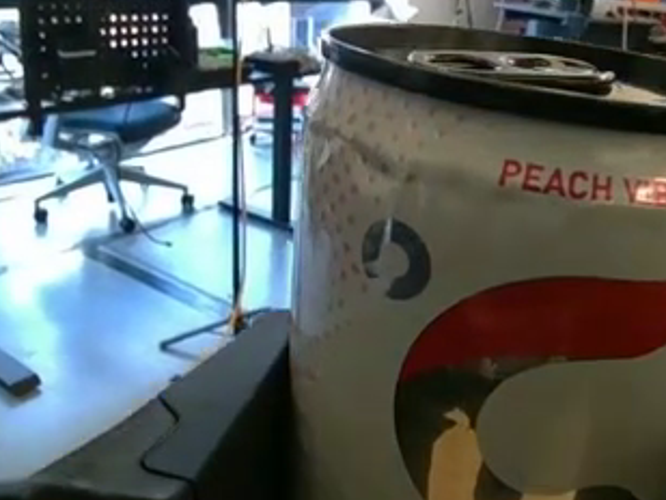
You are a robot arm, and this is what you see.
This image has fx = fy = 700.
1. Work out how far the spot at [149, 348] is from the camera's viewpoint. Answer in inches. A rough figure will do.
roughly 88 in
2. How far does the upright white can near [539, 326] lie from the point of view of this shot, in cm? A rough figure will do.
roughly 6 cm
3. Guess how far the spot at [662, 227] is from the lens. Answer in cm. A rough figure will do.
roughly 6 cm
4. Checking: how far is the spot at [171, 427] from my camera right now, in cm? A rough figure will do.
roughly 7 cm
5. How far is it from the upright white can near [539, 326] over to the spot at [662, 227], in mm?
roughly 14 mm
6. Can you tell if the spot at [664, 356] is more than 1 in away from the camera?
yes
